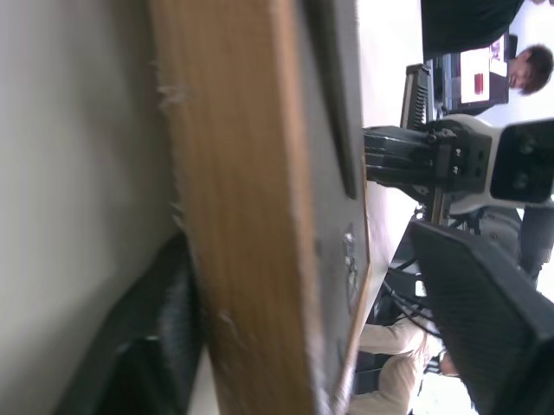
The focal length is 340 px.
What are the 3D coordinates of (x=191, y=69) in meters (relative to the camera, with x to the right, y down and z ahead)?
(-0.015, -0.024, 0.059)

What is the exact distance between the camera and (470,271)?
71mm

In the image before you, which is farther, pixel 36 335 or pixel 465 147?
pixel 465 147

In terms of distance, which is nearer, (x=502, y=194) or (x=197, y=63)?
(x=197, y=63)

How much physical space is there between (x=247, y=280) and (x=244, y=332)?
0.011 metres

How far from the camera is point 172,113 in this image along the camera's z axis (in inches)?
2.48

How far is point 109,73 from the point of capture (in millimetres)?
69

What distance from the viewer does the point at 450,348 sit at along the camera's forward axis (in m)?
0.079

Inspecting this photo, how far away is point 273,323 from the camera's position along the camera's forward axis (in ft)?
0.208

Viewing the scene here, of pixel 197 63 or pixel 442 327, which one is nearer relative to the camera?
pixel 197 63

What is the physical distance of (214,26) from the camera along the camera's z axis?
5.6 centimetres

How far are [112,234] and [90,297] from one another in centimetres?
1.3

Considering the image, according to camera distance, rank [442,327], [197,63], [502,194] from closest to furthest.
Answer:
[197,63], [442,327], [502,194]

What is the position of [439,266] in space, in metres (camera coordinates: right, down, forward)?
(0.040, 0.014, 0.083)

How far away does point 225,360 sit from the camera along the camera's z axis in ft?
0.232

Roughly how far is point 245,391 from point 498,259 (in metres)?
0.059

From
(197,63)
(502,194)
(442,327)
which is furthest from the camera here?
(502,194)

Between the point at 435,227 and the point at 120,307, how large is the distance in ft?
0.248

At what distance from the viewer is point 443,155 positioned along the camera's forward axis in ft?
0.658

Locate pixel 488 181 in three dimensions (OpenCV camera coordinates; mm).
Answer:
(124, -16, 198)

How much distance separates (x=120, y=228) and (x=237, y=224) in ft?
0.092

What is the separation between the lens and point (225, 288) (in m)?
0.066
